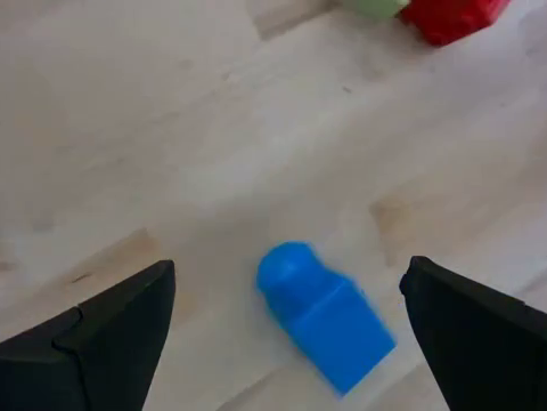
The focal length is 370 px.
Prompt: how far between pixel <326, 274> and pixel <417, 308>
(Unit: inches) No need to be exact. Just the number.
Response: 2

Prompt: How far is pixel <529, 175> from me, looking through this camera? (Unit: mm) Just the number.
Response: 211

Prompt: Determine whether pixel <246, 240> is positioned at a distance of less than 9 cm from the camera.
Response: No.

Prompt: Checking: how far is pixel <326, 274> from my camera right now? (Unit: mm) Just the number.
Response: 148

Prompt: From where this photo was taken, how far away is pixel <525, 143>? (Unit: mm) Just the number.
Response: 208

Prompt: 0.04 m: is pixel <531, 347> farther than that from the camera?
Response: Yes.

